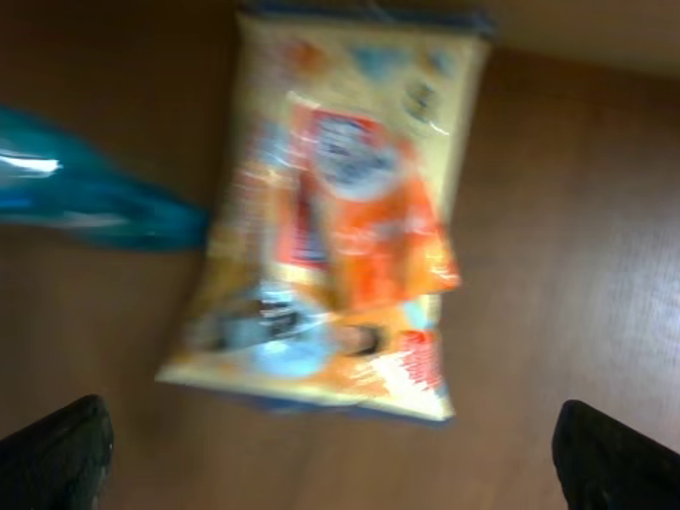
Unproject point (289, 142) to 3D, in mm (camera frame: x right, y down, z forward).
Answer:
(-26, -59, 239)

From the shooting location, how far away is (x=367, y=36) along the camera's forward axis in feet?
0.83

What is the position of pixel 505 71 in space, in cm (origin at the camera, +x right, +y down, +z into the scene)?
(9.8, -10.9, 27.4)

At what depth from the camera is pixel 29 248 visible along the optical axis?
297 millimetres

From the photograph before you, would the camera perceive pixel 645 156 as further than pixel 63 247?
No

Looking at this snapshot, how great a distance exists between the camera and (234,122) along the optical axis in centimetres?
28.8

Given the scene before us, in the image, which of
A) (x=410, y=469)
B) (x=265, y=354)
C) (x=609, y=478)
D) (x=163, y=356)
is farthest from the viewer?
(x=163, y=356)

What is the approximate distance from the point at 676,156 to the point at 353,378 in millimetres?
218

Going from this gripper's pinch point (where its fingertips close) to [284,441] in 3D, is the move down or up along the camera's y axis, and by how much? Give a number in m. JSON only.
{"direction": "down", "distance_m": 0.073}

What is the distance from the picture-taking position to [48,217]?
0.19 metres

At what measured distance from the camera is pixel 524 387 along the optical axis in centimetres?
25.4

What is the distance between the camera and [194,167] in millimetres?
288

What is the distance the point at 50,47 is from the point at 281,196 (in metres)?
0.22

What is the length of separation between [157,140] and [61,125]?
7.2 cm

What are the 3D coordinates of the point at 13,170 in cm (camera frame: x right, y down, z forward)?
(-12.6, -3.3, 17.4)

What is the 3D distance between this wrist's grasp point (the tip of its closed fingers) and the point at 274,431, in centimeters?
18.8

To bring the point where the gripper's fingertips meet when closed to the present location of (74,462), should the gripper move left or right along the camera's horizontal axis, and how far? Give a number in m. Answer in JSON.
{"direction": "left", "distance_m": 0.046}

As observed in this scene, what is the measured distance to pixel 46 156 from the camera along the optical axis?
0.590 ft

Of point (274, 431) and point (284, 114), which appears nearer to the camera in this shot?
point (284, 114)

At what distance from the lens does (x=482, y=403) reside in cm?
25.6

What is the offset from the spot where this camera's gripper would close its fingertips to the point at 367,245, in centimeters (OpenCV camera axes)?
(1.5, -3.9, 12.2)

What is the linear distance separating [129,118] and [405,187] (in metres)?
0.20

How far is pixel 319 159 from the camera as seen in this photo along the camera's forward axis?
0.23m

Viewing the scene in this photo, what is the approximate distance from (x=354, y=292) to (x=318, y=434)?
0.10m

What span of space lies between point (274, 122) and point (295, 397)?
0.470 ft

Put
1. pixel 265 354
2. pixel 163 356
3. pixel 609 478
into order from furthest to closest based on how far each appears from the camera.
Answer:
pixel 163 356, pixel 265 354, pixel 609 478
